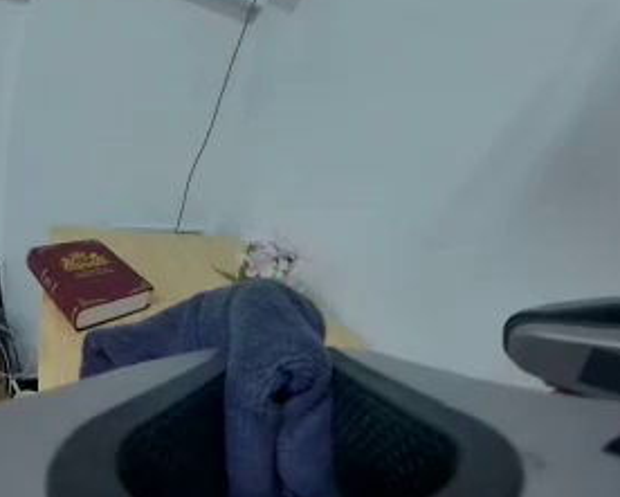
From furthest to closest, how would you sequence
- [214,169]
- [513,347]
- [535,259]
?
[214,169] > [535,259] > [513,347]

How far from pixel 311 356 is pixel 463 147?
636 millimetres

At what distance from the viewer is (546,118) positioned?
0.50 m

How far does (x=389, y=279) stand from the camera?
77.0 cm

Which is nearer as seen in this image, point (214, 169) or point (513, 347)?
point (513, 347)

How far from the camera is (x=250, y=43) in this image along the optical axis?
0.95 meters

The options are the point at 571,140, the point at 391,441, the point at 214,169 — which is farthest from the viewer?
the point at 214,169

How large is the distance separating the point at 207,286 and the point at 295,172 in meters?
0.42

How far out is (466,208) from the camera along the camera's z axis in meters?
0.63

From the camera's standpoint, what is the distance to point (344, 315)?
87.4 centimetres

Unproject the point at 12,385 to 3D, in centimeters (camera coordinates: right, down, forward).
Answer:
(-89.9, 47.4, 82.5)

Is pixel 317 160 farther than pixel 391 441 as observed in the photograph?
Yes

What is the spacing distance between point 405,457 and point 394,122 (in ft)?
2.42

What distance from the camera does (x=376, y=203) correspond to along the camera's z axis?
2.551 feet

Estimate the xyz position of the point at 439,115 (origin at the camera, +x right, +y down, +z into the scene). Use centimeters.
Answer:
(26.9, -26.2, 63.9)

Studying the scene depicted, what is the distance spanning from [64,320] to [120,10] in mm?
800

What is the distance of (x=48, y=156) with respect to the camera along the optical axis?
29.87 inches

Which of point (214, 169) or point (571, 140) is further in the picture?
point (214, 169)

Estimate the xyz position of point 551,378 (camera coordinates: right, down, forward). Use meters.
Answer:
(0.118, 0.068, 0.150)

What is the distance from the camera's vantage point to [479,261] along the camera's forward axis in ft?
2.04

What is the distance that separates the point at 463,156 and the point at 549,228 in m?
0.20

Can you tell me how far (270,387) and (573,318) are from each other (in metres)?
0.15

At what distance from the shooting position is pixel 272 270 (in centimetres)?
62.9
